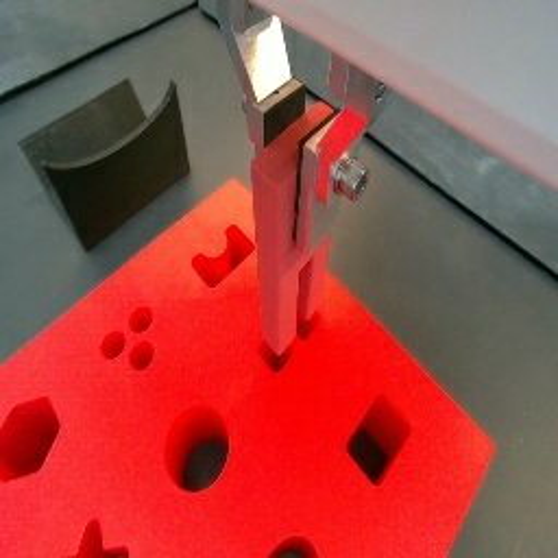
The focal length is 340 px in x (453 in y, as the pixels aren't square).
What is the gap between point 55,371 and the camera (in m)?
0.205

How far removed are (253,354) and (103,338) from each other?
96mm

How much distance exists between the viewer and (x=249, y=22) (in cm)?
10.4

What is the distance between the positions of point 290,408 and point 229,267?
0.333ft

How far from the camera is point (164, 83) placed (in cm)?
43.5

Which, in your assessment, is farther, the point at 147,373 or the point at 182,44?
the point at 182,44

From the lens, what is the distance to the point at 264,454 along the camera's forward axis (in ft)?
0.612

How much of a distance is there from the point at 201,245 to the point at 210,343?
0.203ft

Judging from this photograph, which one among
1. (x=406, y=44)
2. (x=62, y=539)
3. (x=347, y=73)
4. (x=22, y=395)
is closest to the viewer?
(x=406, y=44)

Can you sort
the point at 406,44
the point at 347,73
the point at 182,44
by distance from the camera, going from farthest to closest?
the point at 182,44, the point at 347,73, the point at 406,44

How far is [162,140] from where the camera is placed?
0.317 meters

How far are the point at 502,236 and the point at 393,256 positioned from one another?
11.1 centimetres

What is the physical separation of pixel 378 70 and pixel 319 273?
0.407 ft

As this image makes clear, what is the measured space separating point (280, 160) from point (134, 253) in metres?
0.234

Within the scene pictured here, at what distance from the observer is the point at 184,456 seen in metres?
0.219

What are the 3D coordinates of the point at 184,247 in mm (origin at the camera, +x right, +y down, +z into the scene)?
(-64, -19, 249)

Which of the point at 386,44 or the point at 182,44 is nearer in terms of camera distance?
the point at 386,44

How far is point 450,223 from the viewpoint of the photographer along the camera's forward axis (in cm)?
33.3

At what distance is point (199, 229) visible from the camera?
0.257 meters

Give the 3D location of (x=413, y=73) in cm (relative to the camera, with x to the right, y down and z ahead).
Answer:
(2.6, -2.9, 6.2)

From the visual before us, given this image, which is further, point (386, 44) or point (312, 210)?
point (312, 210)

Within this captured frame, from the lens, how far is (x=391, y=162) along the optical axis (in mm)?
371

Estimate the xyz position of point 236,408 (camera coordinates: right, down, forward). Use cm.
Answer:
(-2.1, 5.5, 19.7)
